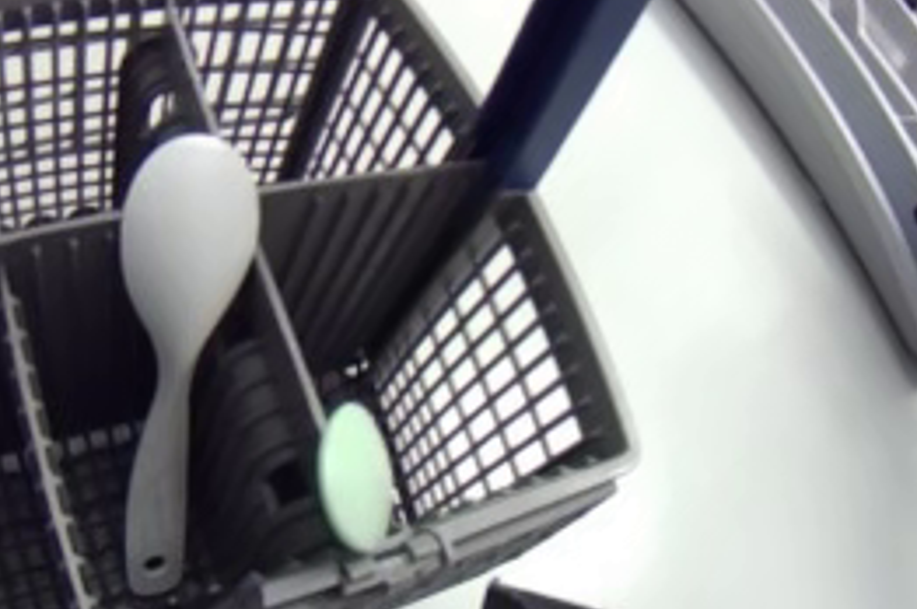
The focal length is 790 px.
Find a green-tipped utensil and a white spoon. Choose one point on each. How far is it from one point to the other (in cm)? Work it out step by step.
Green-tipped utensil: at (344, 470), depth ~ 12.0 cm
White spoon: at (180, 267), depth ~ 14.3 cm
Gap in the image plane ~ 4.7 cm
Depth gap = 14.3 - 12.0 = 2.3 cm
Distance = sqrt(gap in the image plane**2 + depth gap**2) = sqrt(4.7**2 + 2.3**2) = 5.2 cm
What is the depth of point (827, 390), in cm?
35.3
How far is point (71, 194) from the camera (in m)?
0.231
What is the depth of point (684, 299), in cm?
34.1
